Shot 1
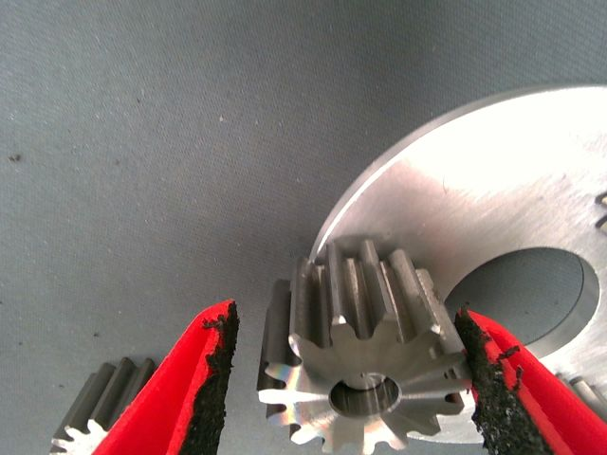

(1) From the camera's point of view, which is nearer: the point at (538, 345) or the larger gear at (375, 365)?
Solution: That would be the larger gear at (375, 365).
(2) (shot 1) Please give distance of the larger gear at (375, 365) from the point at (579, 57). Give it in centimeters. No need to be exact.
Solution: approx 9 centimeters
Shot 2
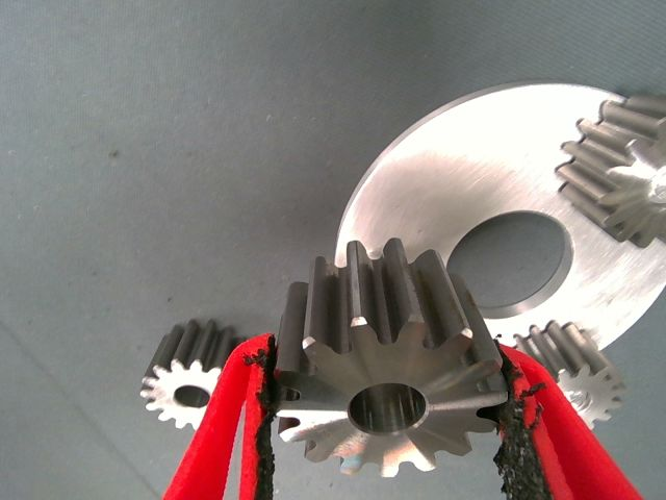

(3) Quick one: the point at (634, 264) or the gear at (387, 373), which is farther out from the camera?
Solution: The point at (634, 264) sits farther back.
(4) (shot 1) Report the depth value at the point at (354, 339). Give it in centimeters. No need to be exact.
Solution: I'd estimate 8 centimeters.
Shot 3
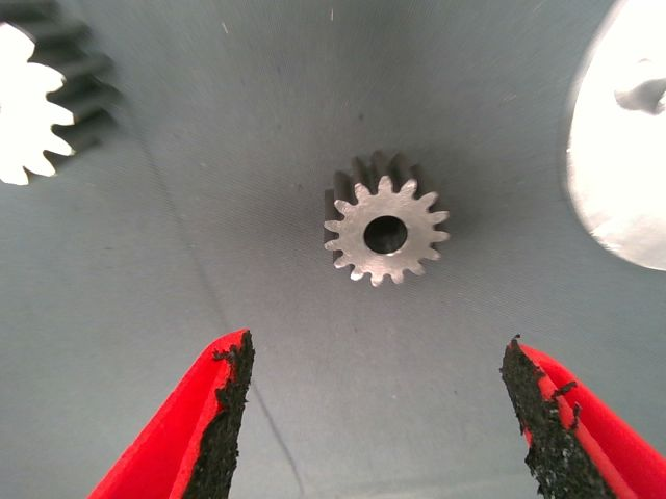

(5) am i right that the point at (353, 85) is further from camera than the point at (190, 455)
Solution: Yes
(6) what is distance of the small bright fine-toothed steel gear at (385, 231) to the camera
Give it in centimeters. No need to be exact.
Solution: About 15 centimeters from the camera.
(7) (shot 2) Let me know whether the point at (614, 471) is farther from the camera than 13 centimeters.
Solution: No
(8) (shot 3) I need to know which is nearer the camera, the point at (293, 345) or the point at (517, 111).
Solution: The closer one is the point at (517, 111).
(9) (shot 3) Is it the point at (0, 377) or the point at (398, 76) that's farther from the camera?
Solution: The point at (0, 377) is further away.
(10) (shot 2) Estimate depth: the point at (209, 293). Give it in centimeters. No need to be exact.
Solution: The point at (209, 293) sits about 18 centimeters away.
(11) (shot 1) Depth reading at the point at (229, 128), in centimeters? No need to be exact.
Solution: Estimated at 10 centimeters.
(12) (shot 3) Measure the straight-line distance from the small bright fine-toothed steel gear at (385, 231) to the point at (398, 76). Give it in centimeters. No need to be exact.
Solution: That's roughly 5 centimeters.
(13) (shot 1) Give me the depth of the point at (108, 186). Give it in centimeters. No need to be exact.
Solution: Close to 10 centimeters.
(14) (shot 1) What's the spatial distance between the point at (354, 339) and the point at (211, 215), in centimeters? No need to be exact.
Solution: About 6 centimeters.
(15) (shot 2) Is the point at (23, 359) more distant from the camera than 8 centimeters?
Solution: Yes
